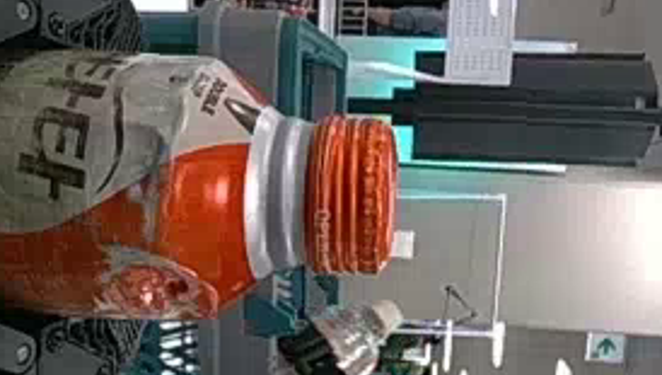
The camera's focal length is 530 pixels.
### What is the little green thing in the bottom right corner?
A sign with a white arrow

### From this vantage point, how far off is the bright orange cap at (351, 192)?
The bright orange cap at (351, 192) sits 0.13 metres from the camera.

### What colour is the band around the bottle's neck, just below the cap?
Silvery white

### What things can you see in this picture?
A large bottle lying sideways in the view between black gripper fingers, a teal and grey container, a clear plastic bottle, a dark upright panel or screen, and a green arrow sign.

